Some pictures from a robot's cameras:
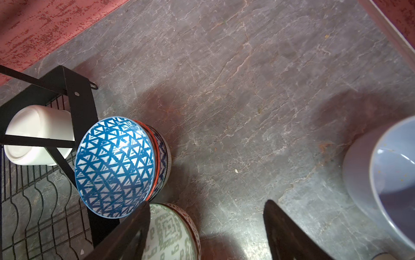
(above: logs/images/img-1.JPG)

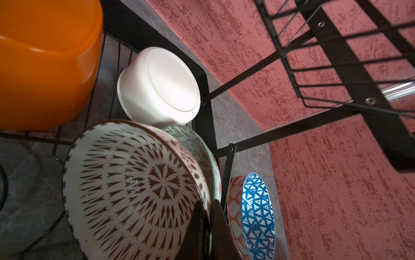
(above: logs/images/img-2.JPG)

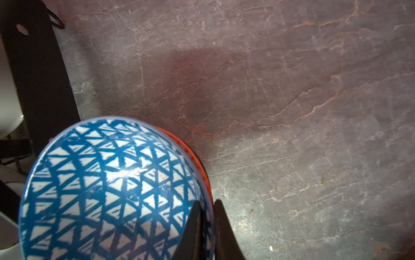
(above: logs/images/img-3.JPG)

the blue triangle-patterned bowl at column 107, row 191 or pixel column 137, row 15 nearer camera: blue triangle-patterned bowl at column 107, row 191
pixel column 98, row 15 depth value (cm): 18.0
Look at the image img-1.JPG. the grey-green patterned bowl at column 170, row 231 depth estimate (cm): 21.4
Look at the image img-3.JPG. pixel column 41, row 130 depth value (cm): 11.7
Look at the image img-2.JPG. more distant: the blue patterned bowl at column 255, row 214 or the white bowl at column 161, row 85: blue patterned bowl
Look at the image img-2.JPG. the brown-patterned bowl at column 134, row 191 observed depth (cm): 13.7
